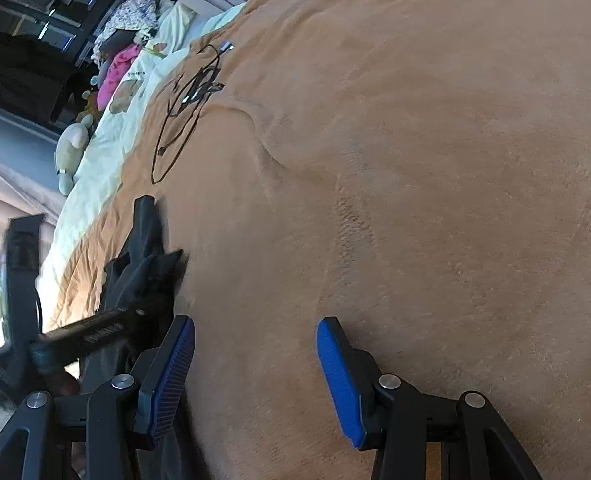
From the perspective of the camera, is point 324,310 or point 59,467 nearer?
point 59,467

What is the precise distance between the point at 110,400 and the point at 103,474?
26 mm

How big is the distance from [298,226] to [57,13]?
214.5cm

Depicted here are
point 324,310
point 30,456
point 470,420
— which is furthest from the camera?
point 324,310

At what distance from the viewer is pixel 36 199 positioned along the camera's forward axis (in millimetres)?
1202

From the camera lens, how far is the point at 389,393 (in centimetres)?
7.5

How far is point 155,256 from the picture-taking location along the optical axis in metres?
0.261

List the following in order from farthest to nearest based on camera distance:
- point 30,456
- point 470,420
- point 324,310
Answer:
1. point 324,310
2. point 470,420
3. point 30,456

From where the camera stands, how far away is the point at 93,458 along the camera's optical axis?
4.1 centimetres

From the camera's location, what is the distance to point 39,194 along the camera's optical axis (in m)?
1.203

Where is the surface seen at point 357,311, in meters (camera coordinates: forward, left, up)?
(0.136, -0.029, -0.032)

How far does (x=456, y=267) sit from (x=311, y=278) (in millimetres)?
76

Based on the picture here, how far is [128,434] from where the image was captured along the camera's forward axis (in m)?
0.055

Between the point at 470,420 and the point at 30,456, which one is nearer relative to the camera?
the point at 30,456

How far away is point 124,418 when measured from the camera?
5.9 centimetres

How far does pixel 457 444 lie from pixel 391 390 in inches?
1.01

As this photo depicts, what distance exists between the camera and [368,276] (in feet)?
0.458

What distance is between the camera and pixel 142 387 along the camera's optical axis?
0.228 ft

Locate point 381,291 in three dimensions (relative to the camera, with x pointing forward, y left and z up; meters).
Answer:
(0.133, -0.039, -0.022)

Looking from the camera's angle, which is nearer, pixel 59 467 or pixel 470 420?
pixel 59 467

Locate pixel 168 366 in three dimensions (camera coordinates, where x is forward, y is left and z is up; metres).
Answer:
(0.081, 0.037, -0.038)

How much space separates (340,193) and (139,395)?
137 mm

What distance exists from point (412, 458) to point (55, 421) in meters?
0.086
